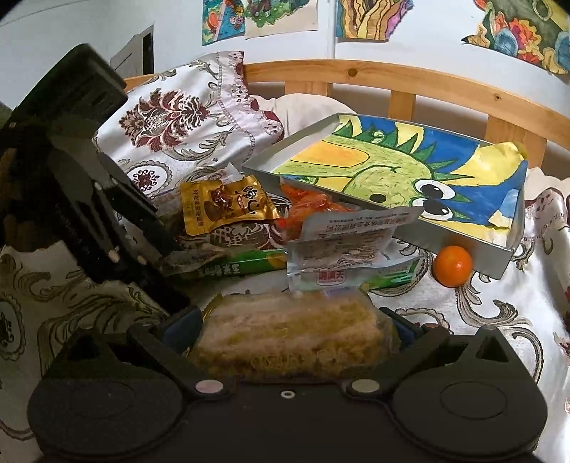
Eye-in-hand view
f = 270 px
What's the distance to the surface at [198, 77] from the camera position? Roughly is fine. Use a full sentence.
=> The surface at [198, 77] lies at roughly 19 in from the camera.
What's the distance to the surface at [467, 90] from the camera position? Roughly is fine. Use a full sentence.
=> The surface at [467, 90] lies at roughly 12 in from the camera.
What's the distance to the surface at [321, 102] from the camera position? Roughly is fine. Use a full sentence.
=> The surface at [321, 102] lies at roughly 19 in from the camera.
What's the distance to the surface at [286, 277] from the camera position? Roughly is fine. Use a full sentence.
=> The surface at [286, 277] lies at roughly 8 in from the camera.
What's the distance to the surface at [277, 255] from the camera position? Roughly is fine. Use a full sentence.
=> The surface at [277, 255] lies at roughly 9 in from the camera.
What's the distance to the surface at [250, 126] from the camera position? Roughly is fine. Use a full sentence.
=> The surface at [250, 126] lies at roughly 18 in from the camera.
